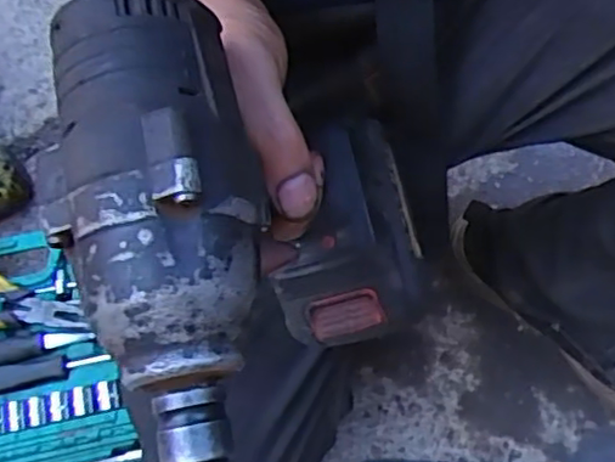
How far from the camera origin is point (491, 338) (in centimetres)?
68.4

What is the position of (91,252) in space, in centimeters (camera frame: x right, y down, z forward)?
(-6.1, 0.6, 21.5)

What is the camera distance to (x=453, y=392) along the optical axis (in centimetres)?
66.4

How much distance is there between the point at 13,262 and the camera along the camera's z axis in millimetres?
708

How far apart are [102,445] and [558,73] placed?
1.576 ft

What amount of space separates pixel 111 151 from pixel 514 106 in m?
0.265

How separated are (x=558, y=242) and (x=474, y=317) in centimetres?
17.6

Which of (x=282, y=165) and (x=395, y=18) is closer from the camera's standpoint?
(x=282, y=165)

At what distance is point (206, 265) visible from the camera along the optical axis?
0.211 meters

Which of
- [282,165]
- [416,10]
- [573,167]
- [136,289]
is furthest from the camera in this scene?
[573,167]

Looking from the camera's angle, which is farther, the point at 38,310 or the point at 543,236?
the point at 38,310

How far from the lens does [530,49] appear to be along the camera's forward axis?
15.81 inches

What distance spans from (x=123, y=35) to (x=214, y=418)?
0.119 metres

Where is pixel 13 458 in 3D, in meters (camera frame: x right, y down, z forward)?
(-0.247, 0.193, 0.633)

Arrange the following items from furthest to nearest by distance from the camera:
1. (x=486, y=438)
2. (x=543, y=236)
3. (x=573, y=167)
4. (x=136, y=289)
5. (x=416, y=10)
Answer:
(x=573, y=167), (x=486, y=438), (x=543, y=236), (x=416, y=10), (x=136, y=289)

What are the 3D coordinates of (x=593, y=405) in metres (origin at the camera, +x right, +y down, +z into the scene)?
(0.268, 0.163, 0.656)

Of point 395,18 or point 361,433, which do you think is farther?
point 361,433

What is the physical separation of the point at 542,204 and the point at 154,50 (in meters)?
0.421

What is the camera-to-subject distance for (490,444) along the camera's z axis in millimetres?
647

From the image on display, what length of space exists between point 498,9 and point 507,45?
0.93 inches

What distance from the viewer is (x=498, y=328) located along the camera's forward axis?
0.687m

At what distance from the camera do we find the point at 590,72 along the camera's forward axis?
0.381 m

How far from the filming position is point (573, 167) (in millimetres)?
742
